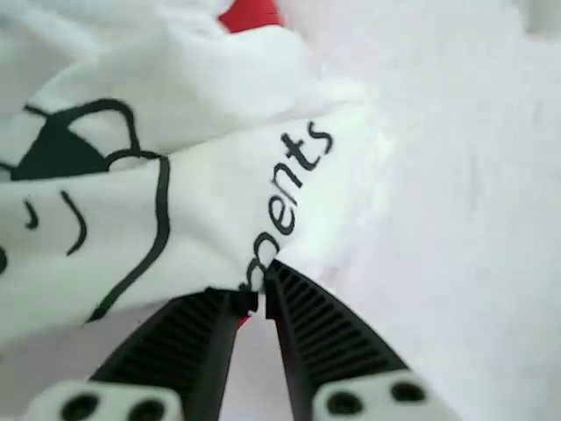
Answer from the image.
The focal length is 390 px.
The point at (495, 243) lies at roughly 22.3 centimetres from the camera.
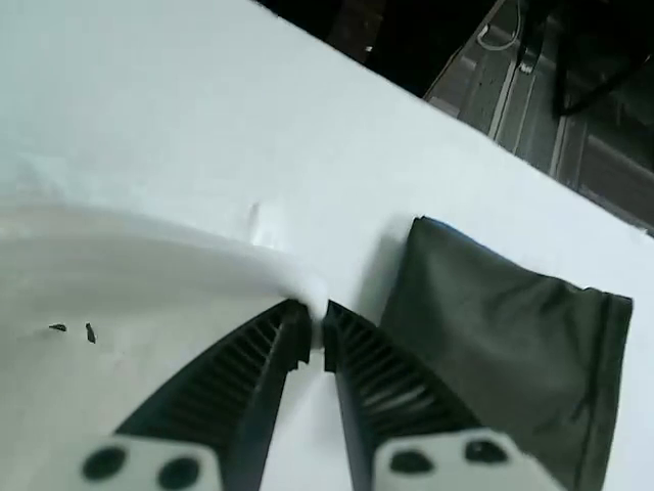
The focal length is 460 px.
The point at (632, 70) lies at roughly 142.4 centimetres from the camera.
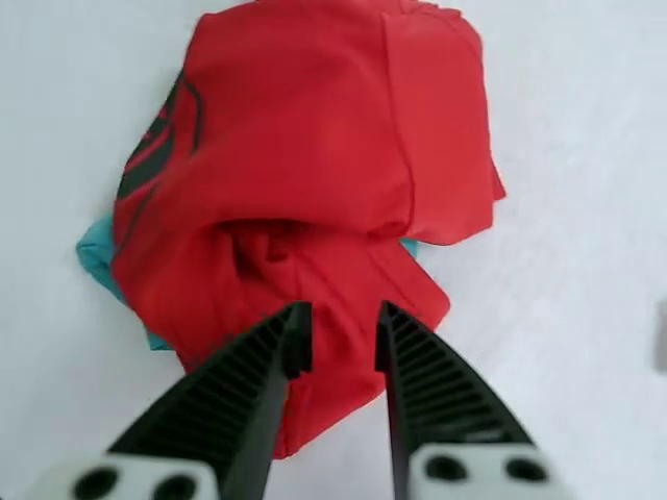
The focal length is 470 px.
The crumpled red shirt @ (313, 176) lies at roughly 17.1 centimetres from the camera.
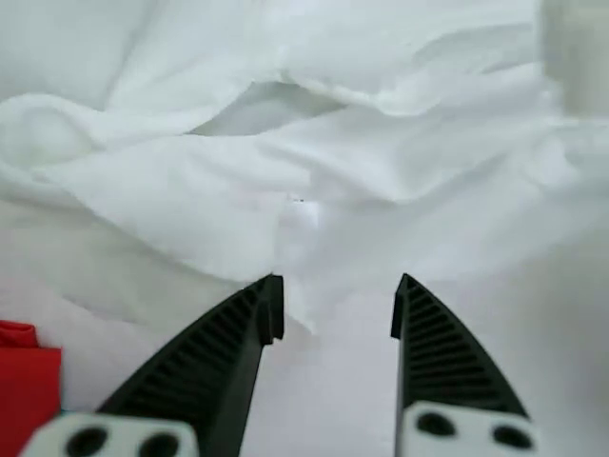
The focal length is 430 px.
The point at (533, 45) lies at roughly 14.6 centimetres from the camera.
